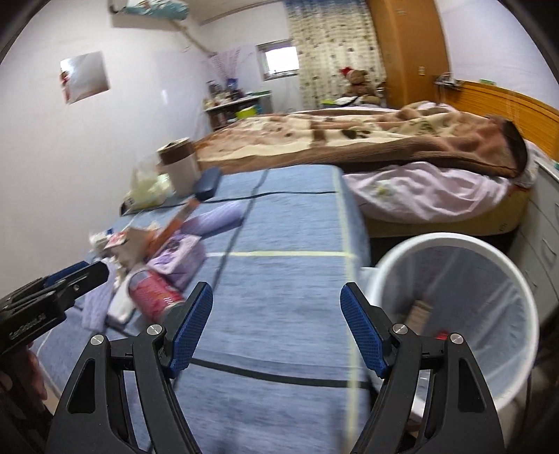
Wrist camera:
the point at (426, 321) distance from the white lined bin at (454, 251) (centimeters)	11
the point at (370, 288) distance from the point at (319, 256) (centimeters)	8
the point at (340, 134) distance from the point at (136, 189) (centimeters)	77
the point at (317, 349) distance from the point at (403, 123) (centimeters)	101
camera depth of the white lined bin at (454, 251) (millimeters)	215
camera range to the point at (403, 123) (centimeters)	77
